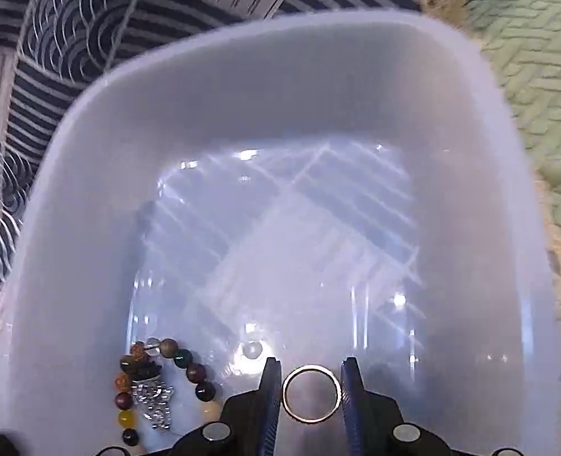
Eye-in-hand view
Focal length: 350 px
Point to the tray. (252, 32)
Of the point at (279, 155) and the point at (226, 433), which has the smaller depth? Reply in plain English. That would be the point at (226, 433).
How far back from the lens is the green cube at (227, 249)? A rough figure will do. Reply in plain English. I can't see the green cube here.
